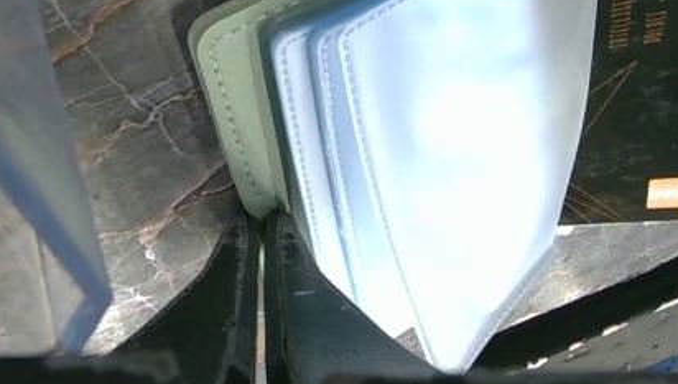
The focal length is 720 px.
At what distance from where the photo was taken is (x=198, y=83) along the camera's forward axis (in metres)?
0.120

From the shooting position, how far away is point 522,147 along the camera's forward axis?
0.505 feet

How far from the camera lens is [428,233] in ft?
0.521

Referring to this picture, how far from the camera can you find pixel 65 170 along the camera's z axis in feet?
0.398

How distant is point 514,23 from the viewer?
0.434 ft

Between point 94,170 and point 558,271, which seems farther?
point 558,271

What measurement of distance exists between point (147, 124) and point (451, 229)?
0.073 metres

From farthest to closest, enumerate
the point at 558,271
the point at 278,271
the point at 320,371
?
the point at 558,271, the point at 278,271, the point at 320,371

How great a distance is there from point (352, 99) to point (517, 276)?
0.263 feet

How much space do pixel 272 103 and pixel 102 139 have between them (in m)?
0.030

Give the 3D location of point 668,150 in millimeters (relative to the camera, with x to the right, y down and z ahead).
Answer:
(70, -9, 159)

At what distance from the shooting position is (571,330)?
10.77 inches

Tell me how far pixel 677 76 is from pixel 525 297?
10.5 centimetres

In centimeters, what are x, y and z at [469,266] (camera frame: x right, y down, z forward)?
(3.0, 1.7, 17.2)

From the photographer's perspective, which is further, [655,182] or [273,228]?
[655,182]

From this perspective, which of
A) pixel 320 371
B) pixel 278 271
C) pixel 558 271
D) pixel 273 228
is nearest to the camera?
pixel 320 371

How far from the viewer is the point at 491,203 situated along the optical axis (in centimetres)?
16.2

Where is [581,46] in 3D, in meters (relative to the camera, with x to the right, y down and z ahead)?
(0.046, -0.028, 0.140)

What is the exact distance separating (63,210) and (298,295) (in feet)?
0.178

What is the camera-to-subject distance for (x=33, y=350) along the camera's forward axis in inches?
6.01

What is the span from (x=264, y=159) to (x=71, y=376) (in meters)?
0.101

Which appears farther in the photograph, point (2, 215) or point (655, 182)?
point (655, 182)

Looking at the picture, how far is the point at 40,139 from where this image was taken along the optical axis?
114 mm
